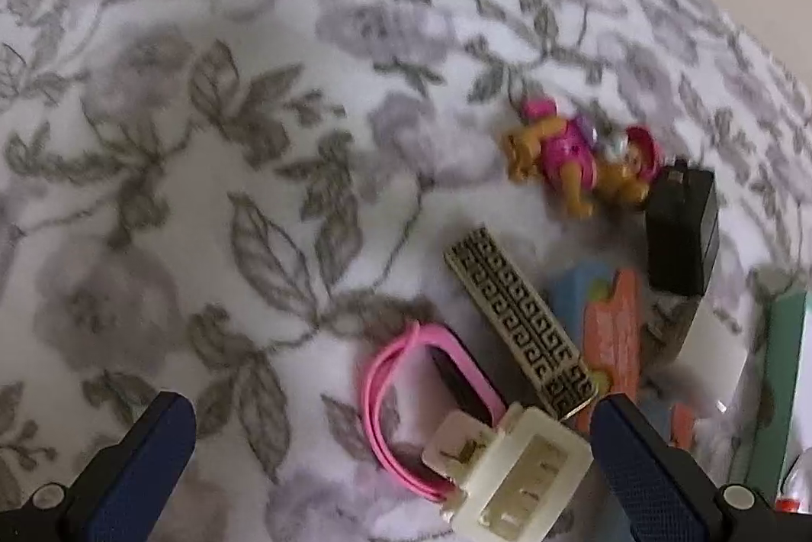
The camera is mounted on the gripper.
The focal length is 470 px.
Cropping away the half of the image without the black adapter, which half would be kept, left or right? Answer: Right
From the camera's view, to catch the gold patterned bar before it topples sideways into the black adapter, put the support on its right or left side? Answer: Right
